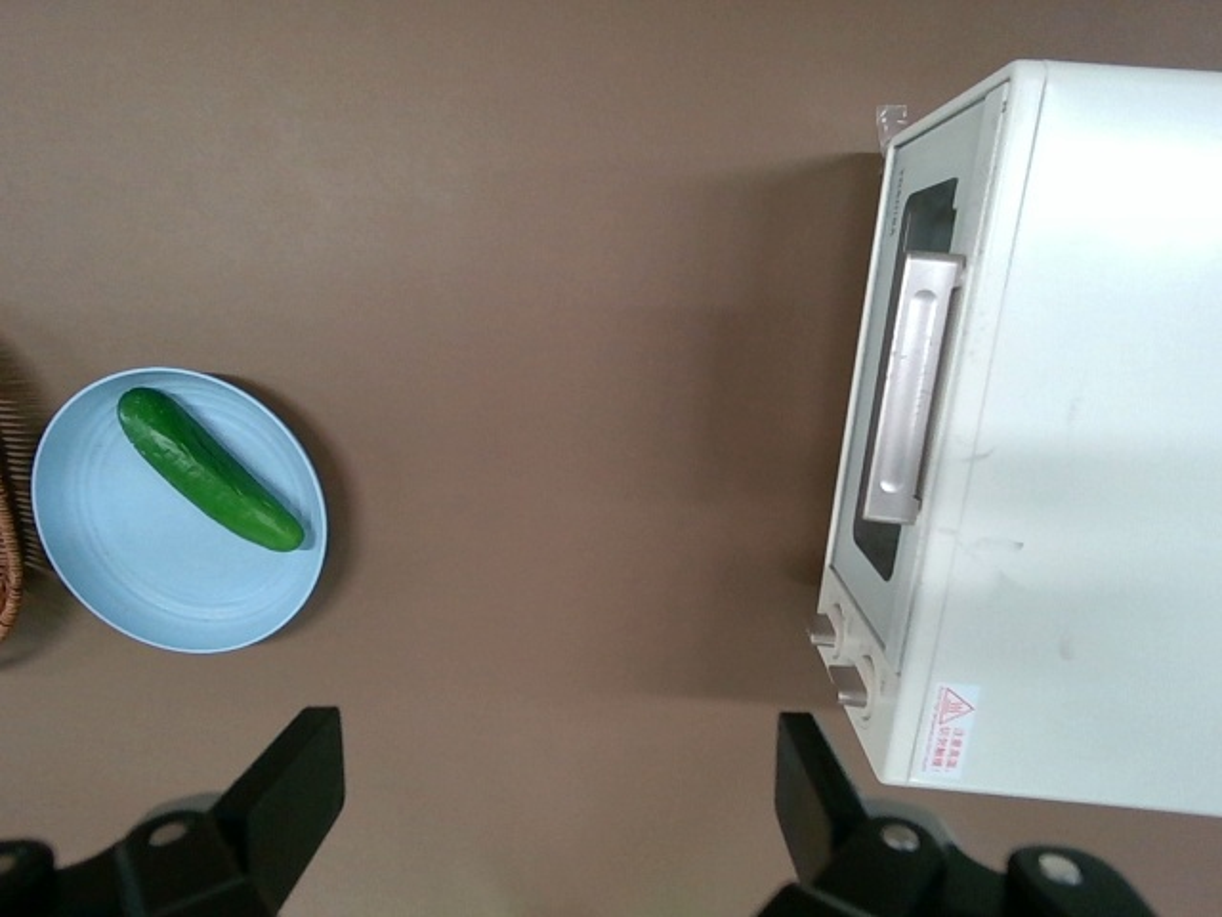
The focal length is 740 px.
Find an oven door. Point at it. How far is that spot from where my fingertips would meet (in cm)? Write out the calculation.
Where the fingertips would meet: pixel (573, 712), depth ≈ 15.5 cm
Oven door: pixel (898, 402), depth ≈ 35.8 cm
Forward = object depth - fingertip depth = 35.8 - 15.5 = 20.3 cm
Right of the fingertips ≈ 14.6 cm
Down from the fingertips ≈ -8.1 cm
Total distance = √(forward² + right² + down²) = √(20.3² + 14.6² + (-8.1)²) = 26.3 cm
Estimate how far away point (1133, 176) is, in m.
0.31
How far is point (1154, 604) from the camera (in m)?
0.36
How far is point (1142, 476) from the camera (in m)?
0.34
